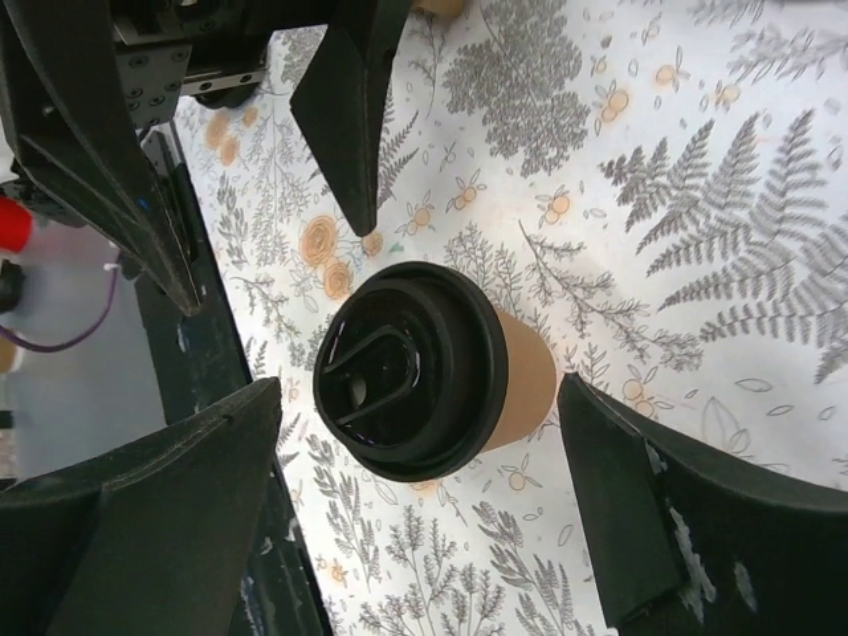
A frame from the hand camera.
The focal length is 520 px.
Any idea how wide the cup is (cm)? Tell me briefly.
Looks like 7.9 cm.
